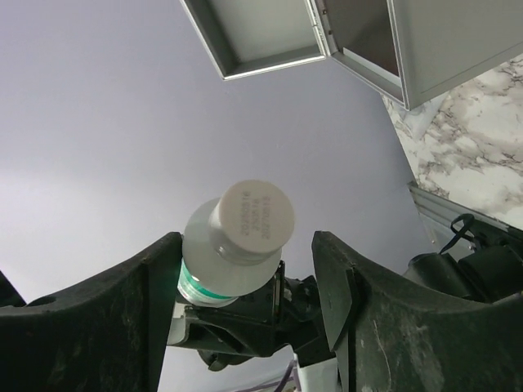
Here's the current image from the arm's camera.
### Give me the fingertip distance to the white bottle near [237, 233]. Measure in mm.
about 40 millimeters

